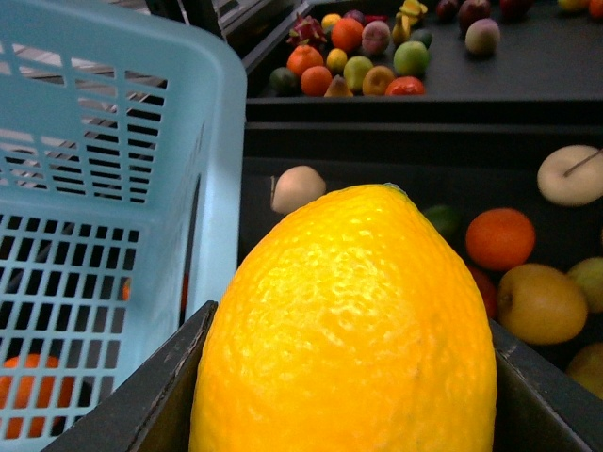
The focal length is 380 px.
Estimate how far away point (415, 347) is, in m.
0.063
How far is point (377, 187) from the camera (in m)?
0.084
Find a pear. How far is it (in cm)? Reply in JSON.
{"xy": [337, 88], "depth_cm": 85.9}
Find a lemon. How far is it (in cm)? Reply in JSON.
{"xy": [337, 56], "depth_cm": 92.2}
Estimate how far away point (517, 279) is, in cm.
42.3
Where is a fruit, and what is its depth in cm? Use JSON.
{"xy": [327, 348], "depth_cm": 6.3}
